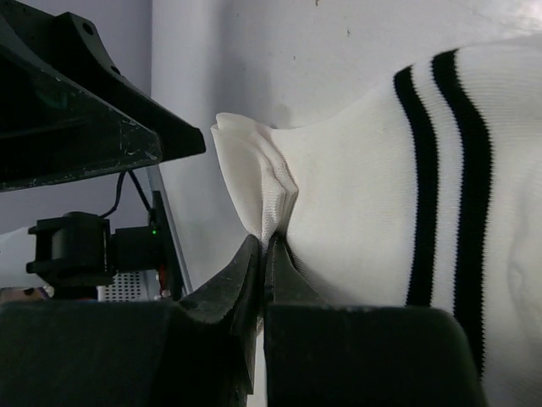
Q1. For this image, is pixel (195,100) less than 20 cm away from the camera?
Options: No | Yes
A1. No

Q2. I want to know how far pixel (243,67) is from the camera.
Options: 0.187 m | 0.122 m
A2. 0.187 m

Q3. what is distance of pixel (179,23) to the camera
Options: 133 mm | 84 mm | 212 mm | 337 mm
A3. 337 mm

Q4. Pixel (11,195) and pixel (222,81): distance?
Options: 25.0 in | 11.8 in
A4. 25.0 in

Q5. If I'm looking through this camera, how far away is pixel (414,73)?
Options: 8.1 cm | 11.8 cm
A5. 8.1 cm

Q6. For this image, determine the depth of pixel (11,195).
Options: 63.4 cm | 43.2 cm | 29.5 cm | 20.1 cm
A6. 63.4 cm

